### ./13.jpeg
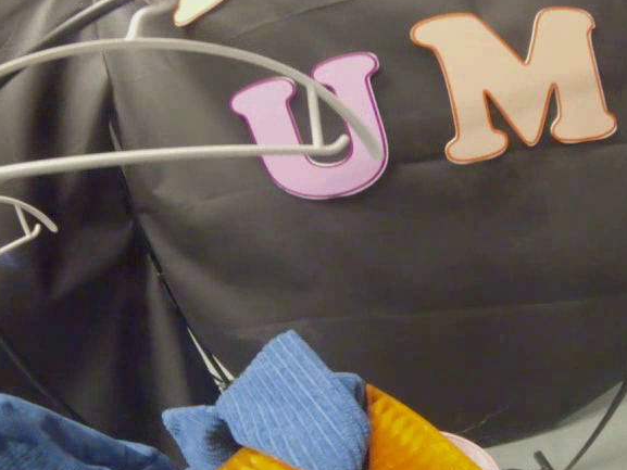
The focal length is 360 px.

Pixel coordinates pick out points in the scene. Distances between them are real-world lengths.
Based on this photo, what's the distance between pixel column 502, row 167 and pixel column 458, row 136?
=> It comes to 10 centimeters.
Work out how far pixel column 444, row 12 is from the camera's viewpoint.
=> Close to 45 centimeters.
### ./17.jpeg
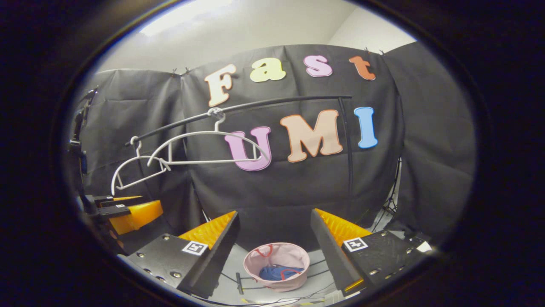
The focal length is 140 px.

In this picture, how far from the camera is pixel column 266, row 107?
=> Looks like 77 centimeters.
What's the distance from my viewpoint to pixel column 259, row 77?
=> Estimated at 75 centimeters.
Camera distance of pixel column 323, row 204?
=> The camera is 86 centimeters from pixel column 323, row 204.
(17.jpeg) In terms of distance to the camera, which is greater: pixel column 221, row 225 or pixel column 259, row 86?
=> It's pixel column 259, row 86.
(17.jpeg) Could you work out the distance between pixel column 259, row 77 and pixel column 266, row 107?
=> It's about 26 centimeters.
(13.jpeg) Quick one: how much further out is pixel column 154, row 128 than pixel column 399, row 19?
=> Approximately 22 centimeters.
